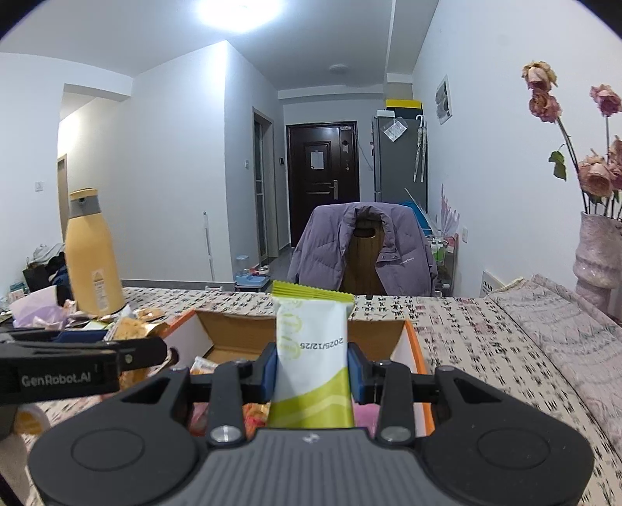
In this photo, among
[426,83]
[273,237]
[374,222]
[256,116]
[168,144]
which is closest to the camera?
[374,222]

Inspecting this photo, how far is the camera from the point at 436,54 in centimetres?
170.1

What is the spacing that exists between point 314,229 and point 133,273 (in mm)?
2894

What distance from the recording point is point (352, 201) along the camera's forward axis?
463.2cm

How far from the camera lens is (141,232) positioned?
291.0 cm

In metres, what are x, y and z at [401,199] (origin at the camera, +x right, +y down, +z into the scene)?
(0.947, -0.868, 2.881)

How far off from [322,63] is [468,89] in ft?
8.417

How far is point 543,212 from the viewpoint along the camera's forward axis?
0.778 metres

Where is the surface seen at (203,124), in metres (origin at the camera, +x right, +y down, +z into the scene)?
(-1.096, -1.585, 2.474)

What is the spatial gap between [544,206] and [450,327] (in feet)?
2.391

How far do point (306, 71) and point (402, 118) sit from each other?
5.623ft

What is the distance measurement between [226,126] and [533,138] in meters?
2.667

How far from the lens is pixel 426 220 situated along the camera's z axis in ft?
7.784

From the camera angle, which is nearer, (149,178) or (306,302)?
(306,302)

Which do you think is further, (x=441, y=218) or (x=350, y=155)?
(x=350, y=155)

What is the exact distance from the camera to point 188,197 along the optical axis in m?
2.723

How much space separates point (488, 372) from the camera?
1.157ft

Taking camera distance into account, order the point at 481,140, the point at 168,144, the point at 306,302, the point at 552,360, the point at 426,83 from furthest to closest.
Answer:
the point at 168,144 → the point at 426,83 → the point at 481,140 → the point at 552,360 → the point at 306,302

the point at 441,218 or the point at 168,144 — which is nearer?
the point at 441,218

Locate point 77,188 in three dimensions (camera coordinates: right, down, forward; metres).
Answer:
(-3.262, -1.295, 2.865)

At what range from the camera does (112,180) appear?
2.765m

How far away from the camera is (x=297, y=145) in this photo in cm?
448.5

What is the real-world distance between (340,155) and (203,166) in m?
2.575
